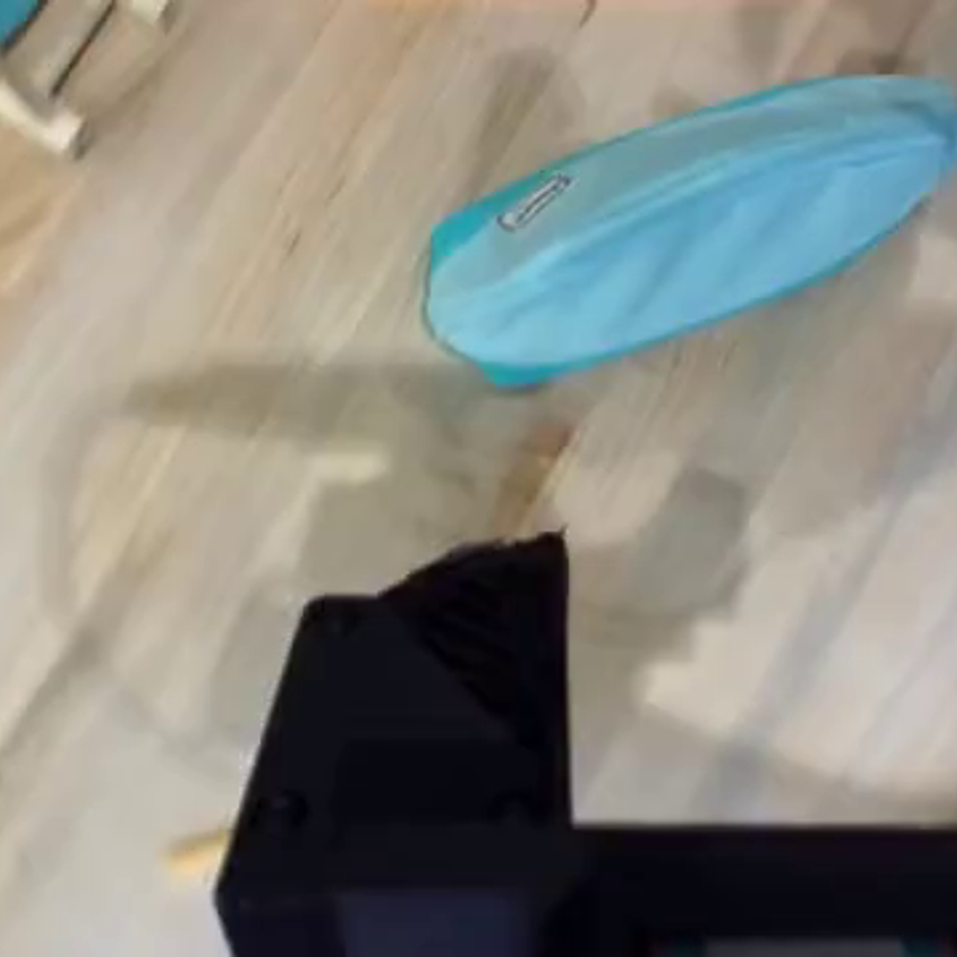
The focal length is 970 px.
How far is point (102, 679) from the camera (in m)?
0.40
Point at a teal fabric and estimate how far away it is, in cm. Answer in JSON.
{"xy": [705, 213], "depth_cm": 35.5}
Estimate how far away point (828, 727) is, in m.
0.46
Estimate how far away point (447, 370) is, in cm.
42.6
